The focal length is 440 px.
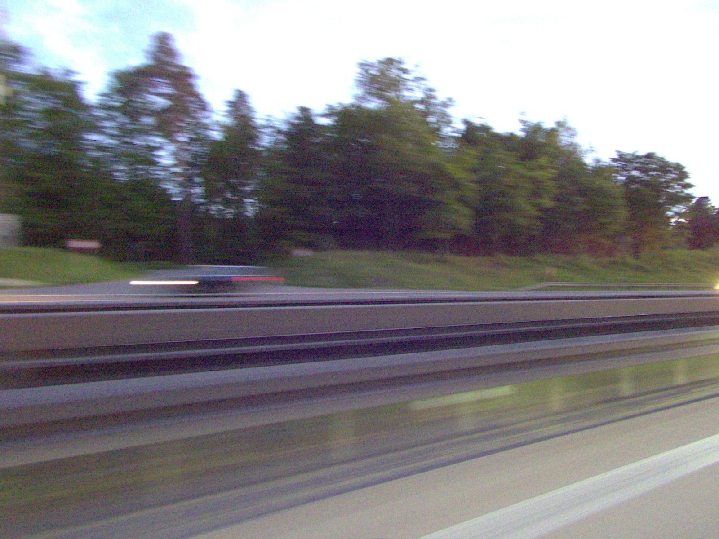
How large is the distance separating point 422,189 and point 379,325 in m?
39.5

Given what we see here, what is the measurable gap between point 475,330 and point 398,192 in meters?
33.6

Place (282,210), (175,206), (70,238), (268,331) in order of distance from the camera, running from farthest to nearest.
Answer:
1. (175,206)
2. (70,238)
3. (282,210)
4. (268,331)

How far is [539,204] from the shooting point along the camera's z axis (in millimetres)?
48287

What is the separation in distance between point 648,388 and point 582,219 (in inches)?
2008

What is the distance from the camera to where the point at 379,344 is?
5.32 meters

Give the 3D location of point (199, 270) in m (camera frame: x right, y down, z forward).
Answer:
(-16.40, 0.12, 46.55)

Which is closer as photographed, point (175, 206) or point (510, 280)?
point (510, 280)

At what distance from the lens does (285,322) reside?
315 cm

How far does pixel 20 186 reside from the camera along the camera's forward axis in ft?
163

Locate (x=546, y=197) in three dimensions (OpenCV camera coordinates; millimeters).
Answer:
(19993, -7357, 46401)

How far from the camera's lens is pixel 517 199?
139 feet

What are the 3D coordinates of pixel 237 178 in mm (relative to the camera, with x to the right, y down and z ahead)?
(-18193, -13081, 67232)

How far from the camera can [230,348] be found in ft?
14.2

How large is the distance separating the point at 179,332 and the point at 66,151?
6235 cm

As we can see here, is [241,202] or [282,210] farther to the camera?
[241,202]

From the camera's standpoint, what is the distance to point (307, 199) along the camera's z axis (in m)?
39.3

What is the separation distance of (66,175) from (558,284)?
5649 centimetres

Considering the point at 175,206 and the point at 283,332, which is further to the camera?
the point at 175,206

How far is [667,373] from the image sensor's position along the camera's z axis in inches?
251

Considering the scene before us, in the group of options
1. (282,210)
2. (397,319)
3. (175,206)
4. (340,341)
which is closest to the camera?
(397,319)

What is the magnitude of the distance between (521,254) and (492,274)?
18830 mm

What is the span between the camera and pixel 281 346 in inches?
182
